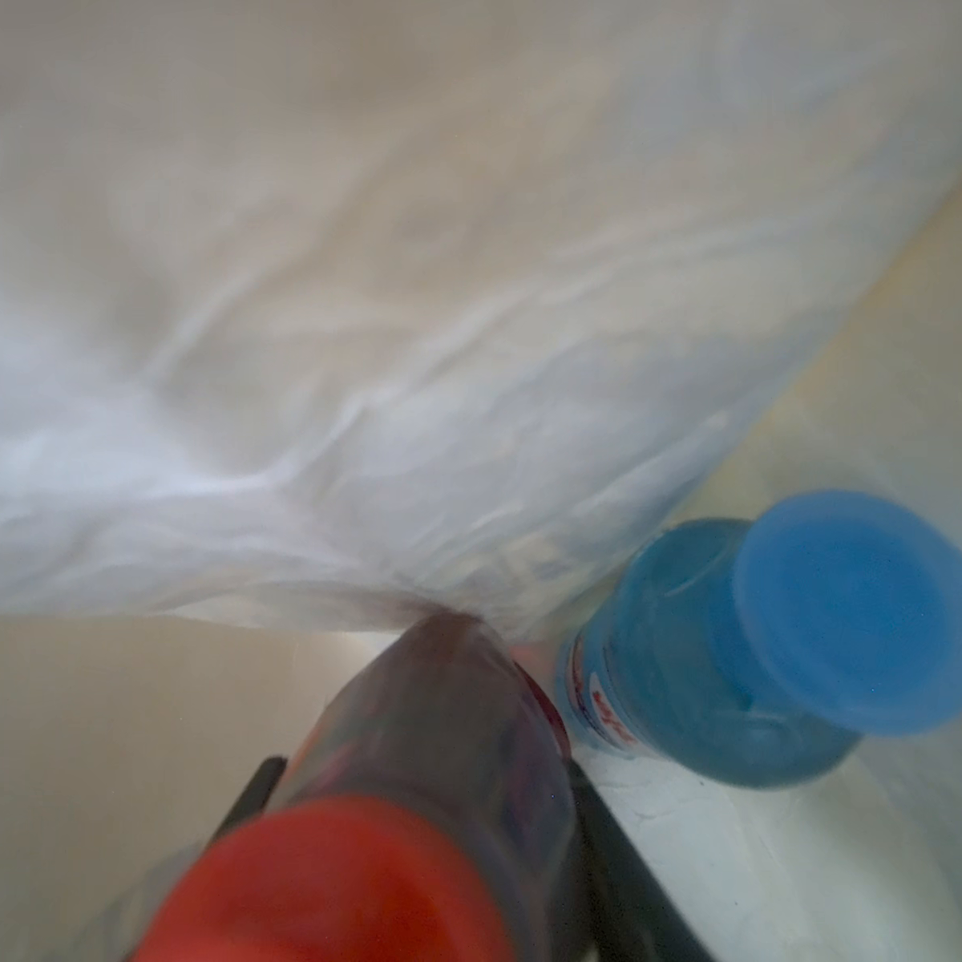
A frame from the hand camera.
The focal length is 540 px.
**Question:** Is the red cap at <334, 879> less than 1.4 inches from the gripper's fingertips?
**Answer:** Nope

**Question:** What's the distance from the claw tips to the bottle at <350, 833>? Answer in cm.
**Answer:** 4.7 centimeters

